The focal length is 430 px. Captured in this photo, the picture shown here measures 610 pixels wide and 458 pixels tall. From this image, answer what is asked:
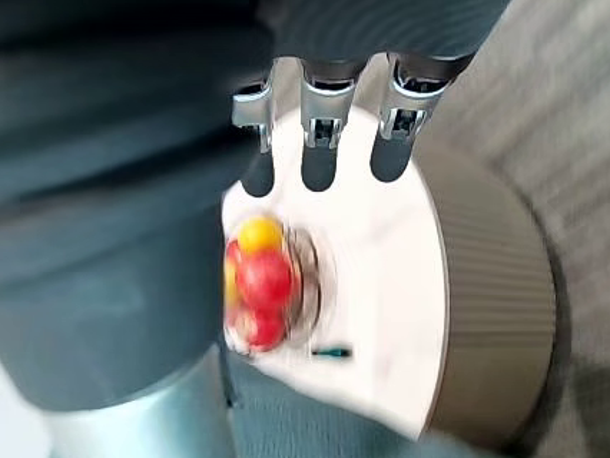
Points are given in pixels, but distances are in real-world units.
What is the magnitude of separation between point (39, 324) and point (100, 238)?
0.64 inches

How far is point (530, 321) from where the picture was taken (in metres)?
0.565

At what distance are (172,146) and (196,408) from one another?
4.4cm

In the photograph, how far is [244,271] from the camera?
0.595 m

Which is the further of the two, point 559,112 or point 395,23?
point 559,112

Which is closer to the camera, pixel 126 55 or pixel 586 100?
pixel 126 55

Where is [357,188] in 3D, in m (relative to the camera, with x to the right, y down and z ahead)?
(0.067, -0.053, 0.571)

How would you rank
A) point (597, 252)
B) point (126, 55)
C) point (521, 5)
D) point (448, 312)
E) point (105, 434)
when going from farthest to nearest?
1. point (521, 5)
2. point (597, 252)
3. point (448, 312)
4. point (105, 434)
5. point (126, 55)

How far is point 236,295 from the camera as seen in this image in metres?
0.608

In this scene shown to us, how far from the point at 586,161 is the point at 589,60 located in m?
0.144

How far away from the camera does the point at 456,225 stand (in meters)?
0.516

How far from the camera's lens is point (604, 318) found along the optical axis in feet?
1.876

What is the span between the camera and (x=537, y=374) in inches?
22.88

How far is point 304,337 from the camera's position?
2.034ft

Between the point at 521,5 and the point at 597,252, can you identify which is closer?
the point at 597,252

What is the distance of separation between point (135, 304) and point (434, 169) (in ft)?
1.720

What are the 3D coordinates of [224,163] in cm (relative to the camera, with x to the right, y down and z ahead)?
(-1.2, -0.9, 6.1)

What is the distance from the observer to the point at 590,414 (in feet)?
1.867

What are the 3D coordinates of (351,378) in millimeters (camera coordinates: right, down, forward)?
(55, 181, 534)

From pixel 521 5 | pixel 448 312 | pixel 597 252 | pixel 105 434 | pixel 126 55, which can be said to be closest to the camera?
pixel 126 55

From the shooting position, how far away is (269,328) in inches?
24.38

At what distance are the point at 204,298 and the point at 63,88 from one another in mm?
36

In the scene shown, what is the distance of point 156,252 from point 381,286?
0.473 meters
